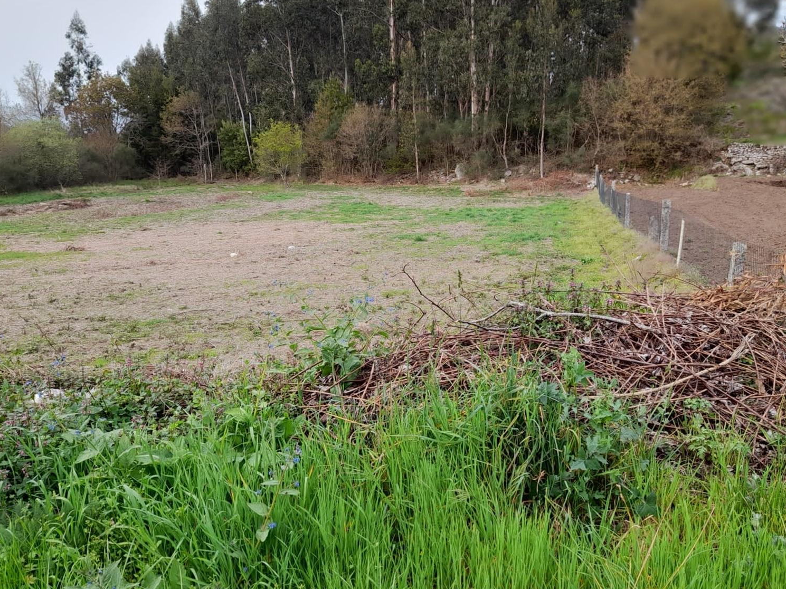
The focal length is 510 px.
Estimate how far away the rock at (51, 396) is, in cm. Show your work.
Edges: (33, 401), (64, 390)
True size: about 20.7 cm
Apparent size = sqrt((64 - 33)^2 + (401 - 390)^2) = 33 px
Distance = focal length * true size / apparent size = 510 * 20.7 / 33 = 319.9 cm
